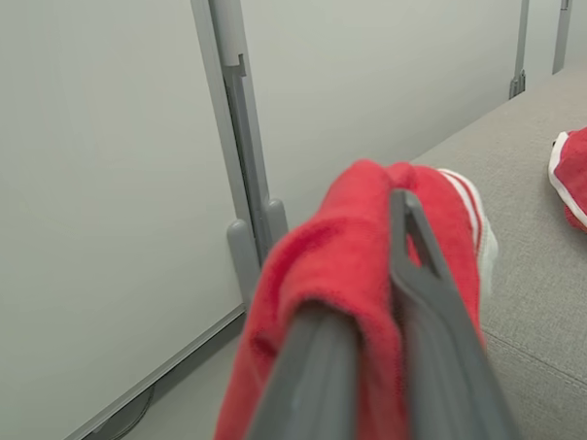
measured depth of the surface at (126, 79):
24.5 in.
camera depth of the surface at (182, 252):
30.2 in.
foreground pick, the surface at (171, 390) vs the surface at (362, 224):
The surface at (362, 224).
the surface at (112, 173) camera distance:
25.6 in.
the surface at (519, 19) distance from viewpoint:
53.0 in.
depth at the surface at (350, 24):
33.5 in.
the surface at (182, 252) to the surface at (362, 224) dist:
27.8 in.
